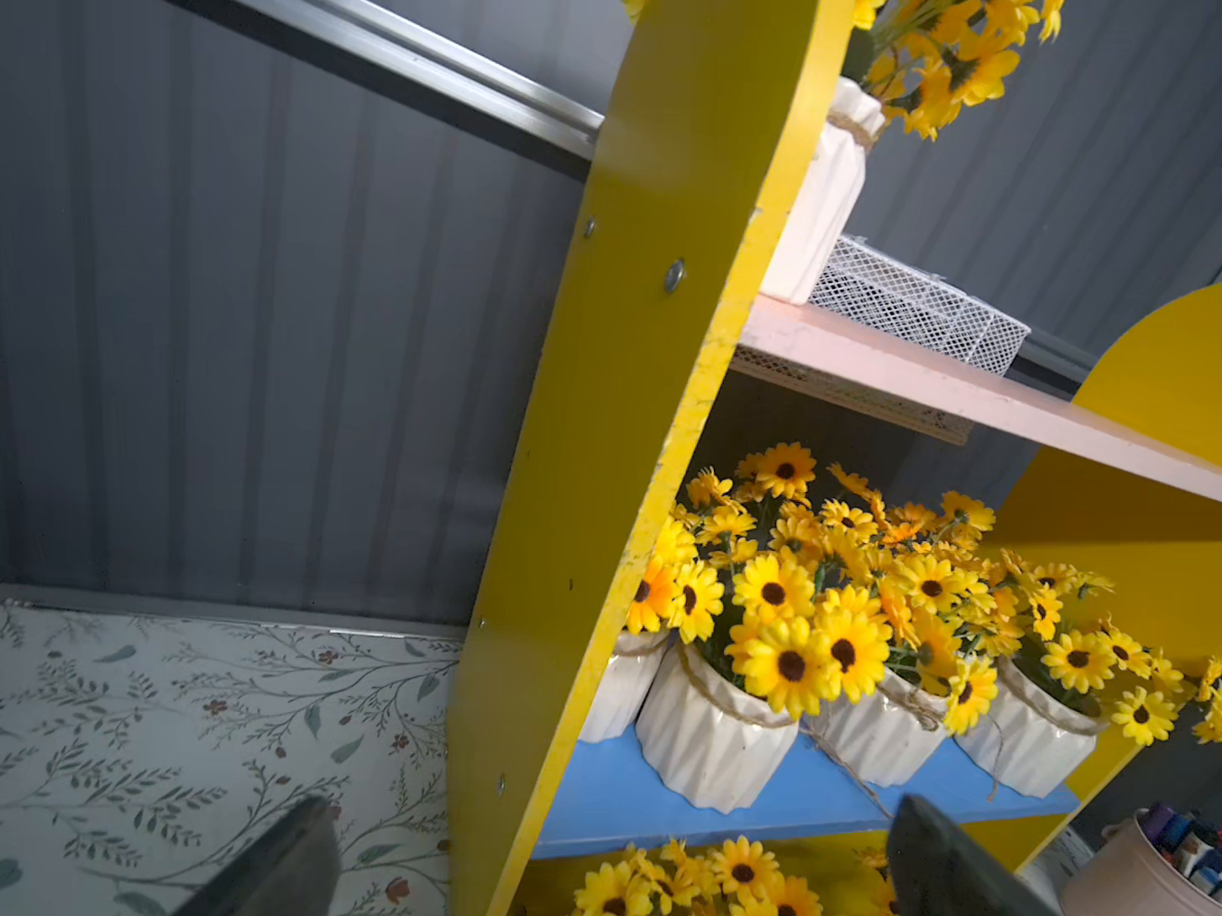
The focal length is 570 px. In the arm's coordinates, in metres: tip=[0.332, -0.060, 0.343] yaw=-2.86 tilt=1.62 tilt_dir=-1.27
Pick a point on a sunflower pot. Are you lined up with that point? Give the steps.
Sunflower pot: pixel (713, 736)
Spot straight below the gripper: below the image
Gap right in the image ≈ 0.108 m
Gap up in the image ≈ 0.178 m
Image right, in the arm's axes = (cos(yaw), sin(yaw)) = (cos(-2.86), sin(-2.86)) = (-0.961, -0.278)
Image up, in the arm's axes = (-sin(yaw), cos(yaw)) = (0.278, -0.961)
Move = gap right × image right + gap up × image up = 0.108 × (-0.961, -0.278) + 0.178 × (0.278, -0.961) = (-0.054, -0.201) m
New position = tip + move = (0.332, -0.060) + (-0.054, -0.201) = (0.278, -0.261) m
Length of the move = √((-0.054)² + (-0.201)²) = 0.208 m
Lined up (within 0.02 m)? 0.208 ≥ 0.02, so no
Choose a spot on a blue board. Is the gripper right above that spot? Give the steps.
Blue board: pixel (612, 809)
Spot straight below the gripper: below the image
Gap right in the image ≈ 0.064 m
Gap up in the image ≈ 0.161 m
Image right, in the arm's axes = (cos(yaw), sin(yaw)) = (cos(-2.86), sin(-2.86)) = (-0.961, -0.278)
Image up, in the arm's axes = (-sin(yaw), cos(yaw)) = (0.278, -0.961)
Move = gap right × image right + gap up × image up = 0.064 × (-0.961, -0.278) + 0.161 × (0.278, -0.961) = (-0.017, -0.173) m
New position = tip + move = (0.332, -0.060) + (-0.017, -0.173) = (0.315, -0.233) m
Length of the move = √((-0.017)² + (-0.173)²) = 0.174 m
Lined up (within 0.02 m)? 0.174 ≥ 0.02, so no
